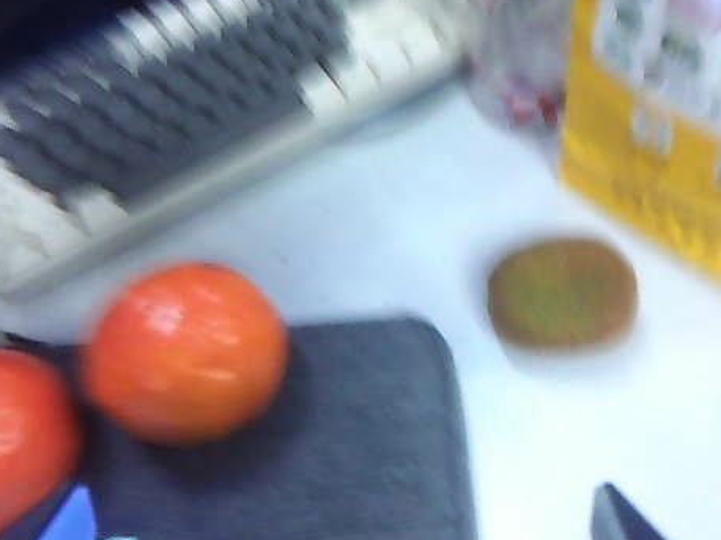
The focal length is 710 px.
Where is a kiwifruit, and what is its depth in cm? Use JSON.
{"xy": [562, 293], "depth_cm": 32.3}
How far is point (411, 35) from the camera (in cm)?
45.9
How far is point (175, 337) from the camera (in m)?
0.278
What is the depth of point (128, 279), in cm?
41.0
